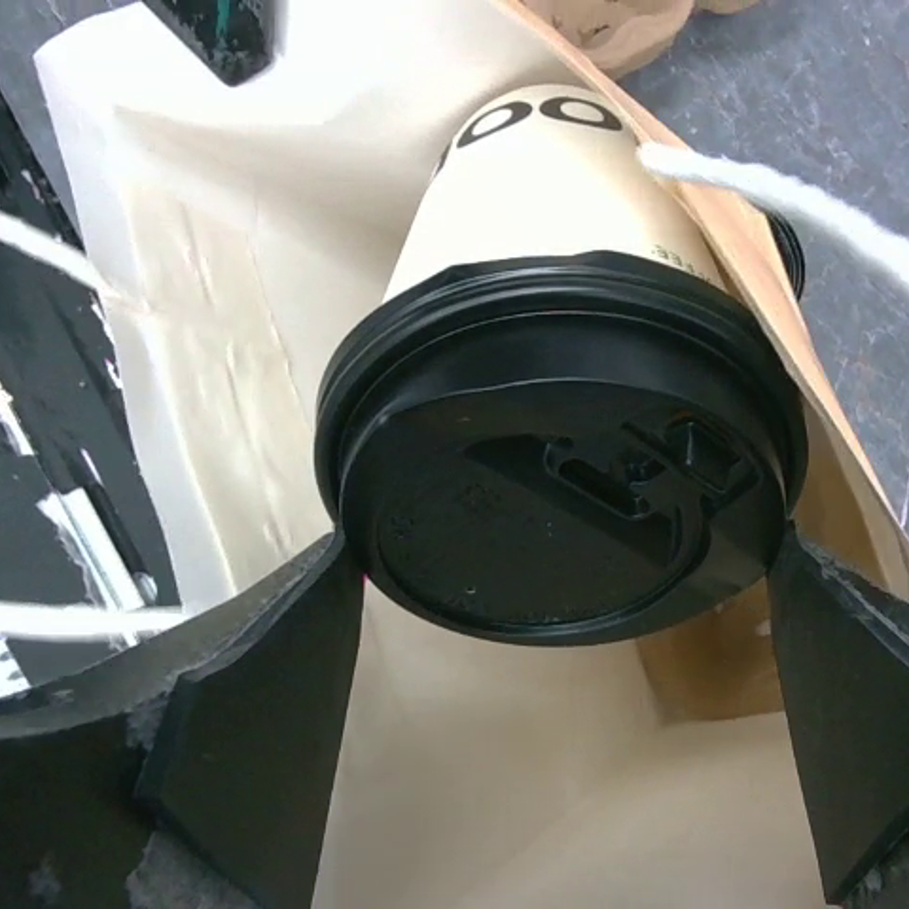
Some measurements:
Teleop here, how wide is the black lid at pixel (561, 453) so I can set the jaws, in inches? roughly 3.2 in
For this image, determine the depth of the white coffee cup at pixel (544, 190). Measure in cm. roughly 14.9 cm
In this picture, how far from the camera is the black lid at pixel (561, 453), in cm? roughly 13.0 cm
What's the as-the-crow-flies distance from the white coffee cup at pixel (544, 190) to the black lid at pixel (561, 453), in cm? roughly 5.2 cm
